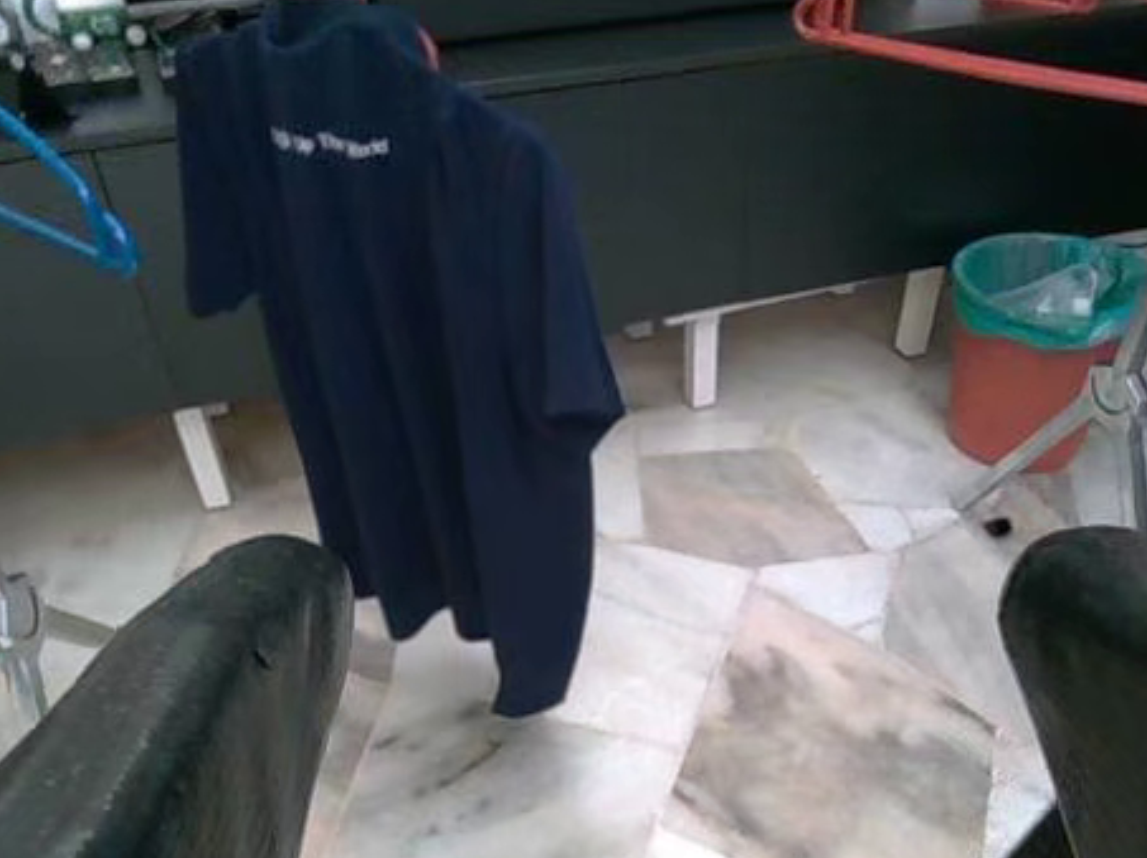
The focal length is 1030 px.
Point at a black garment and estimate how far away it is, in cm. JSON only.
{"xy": [391, 216], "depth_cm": 68.8}
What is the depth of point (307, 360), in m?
0.832
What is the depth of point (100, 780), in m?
0.061
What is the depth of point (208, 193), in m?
0.789
